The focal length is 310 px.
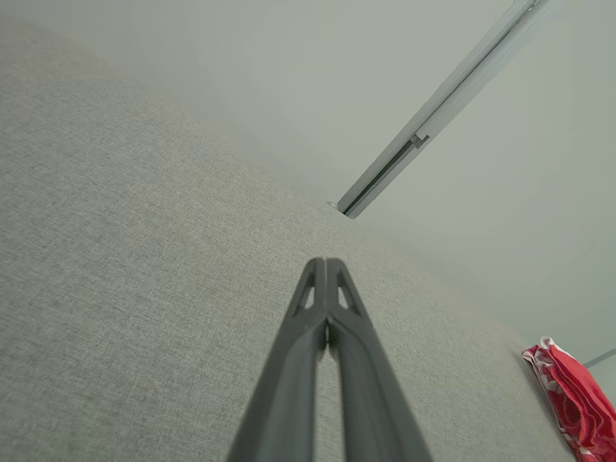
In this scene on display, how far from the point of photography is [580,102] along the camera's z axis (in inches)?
24.67

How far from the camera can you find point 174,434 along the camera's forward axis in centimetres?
15.6

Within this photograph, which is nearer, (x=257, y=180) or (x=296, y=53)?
(x=257, y=180)

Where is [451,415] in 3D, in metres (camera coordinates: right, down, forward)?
(0.136, 0.175, 0.277)

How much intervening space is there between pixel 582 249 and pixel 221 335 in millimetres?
1018

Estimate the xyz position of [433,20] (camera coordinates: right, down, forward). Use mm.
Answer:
(243, -409, 602)

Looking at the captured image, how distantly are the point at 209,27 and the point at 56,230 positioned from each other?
61.7 centimetres

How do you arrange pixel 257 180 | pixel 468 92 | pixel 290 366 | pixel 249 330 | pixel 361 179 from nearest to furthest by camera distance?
pixel 290 366, pixel 249 330, pixel 257 180, pixel 468 92, pixel 361 179

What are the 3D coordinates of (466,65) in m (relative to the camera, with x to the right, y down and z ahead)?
(0.327, -0.343, 0.635)

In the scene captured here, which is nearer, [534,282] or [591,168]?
[591,168]

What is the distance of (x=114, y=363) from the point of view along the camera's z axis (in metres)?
0.163

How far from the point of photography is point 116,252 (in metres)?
0.206

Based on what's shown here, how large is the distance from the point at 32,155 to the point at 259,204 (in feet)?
0.604

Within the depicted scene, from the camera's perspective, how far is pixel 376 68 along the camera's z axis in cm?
65.9

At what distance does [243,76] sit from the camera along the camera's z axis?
2.288ft

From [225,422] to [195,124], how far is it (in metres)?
0.345

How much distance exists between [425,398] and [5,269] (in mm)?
314

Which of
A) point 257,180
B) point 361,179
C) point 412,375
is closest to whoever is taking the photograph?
point 412,375

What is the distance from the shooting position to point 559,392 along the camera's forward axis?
0.415 m

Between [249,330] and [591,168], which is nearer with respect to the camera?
[249,330]

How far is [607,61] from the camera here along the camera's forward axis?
1.902 feet

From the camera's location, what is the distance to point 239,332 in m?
0.215

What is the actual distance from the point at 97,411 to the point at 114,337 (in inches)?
1.46
